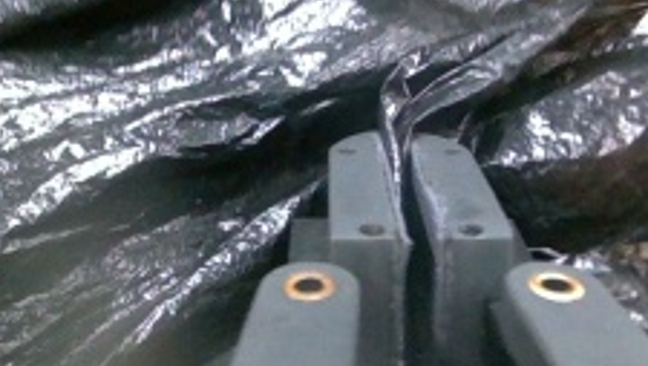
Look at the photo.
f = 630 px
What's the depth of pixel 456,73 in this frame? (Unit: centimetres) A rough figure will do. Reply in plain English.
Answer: Seen from the camera, pixel 456,73 lies at a depth of 12 cm.
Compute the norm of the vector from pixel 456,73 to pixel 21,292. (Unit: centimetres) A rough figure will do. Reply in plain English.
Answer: Going straight from pixel 456,73 to pixel 21,292 covers 8 cm.
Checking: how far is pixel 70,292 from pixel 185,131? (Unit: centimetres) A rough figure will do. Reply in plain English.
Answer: The vector from pixel 70,292 to pixel 185,131 has a length of 3 cm.
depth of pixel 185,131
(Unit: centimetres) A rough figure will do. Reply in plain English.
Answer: Measured from the camera, pixel 185,131 is 11 cm away.
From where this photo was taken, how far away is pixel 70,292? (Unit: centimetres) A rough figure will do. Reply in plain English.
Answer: The distance between the lens and pixel 70,292 is 10 cm.
